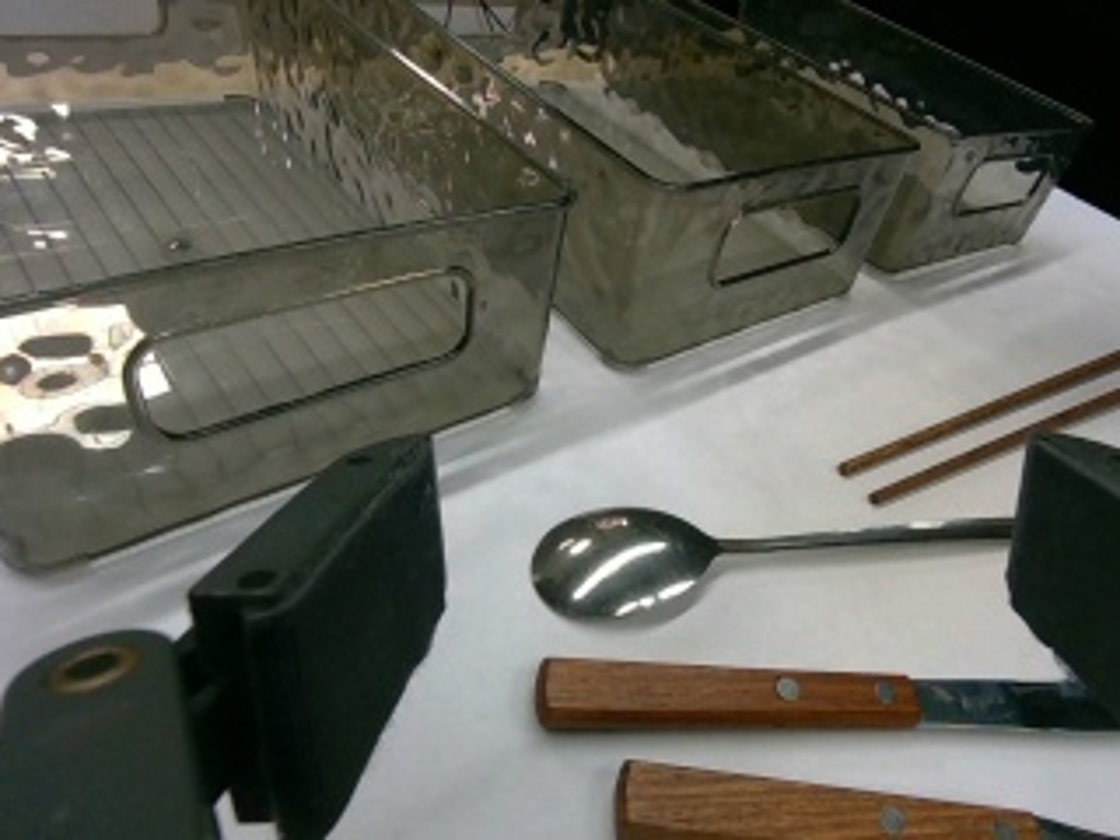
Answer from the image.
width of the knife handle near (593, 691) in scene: 1.3 cm
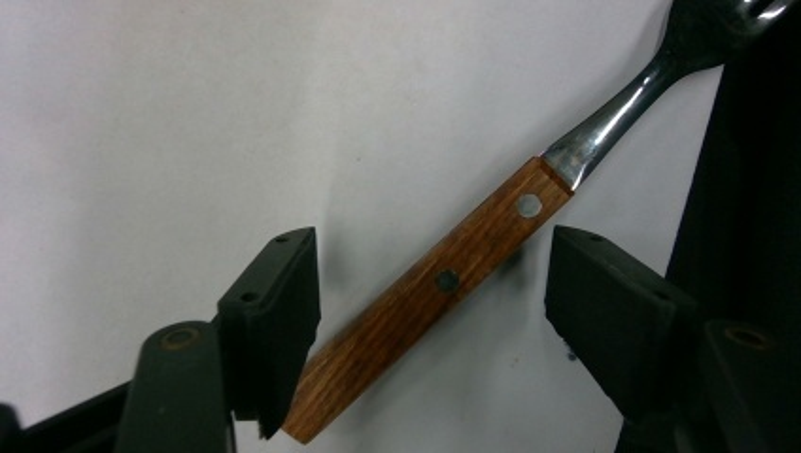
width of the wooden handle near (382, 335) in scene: 1.5 cm
